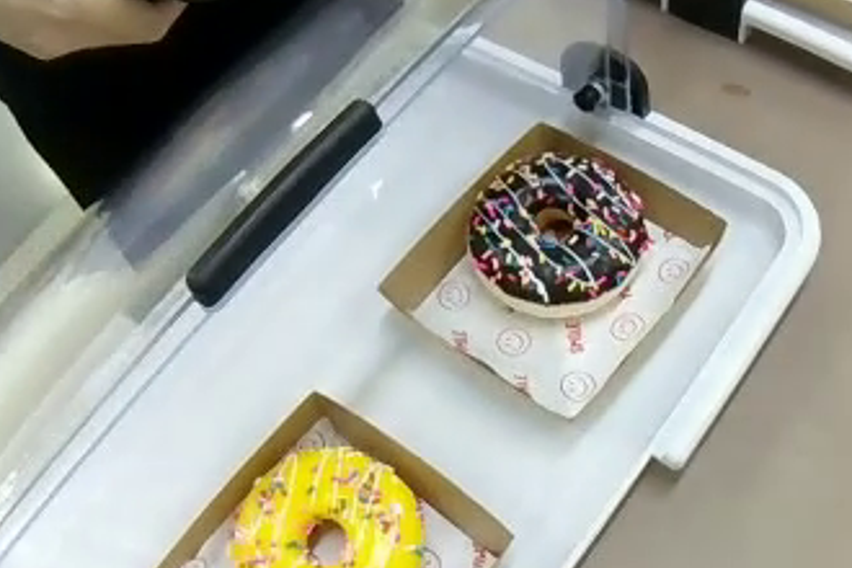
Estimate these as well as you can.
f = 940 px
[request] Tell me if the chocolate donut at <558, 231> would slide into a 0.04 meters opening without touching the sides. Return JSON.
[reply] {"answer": false}
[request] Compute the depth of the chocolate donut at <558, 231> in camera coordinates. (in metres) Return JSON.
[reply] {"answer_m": 0.51}
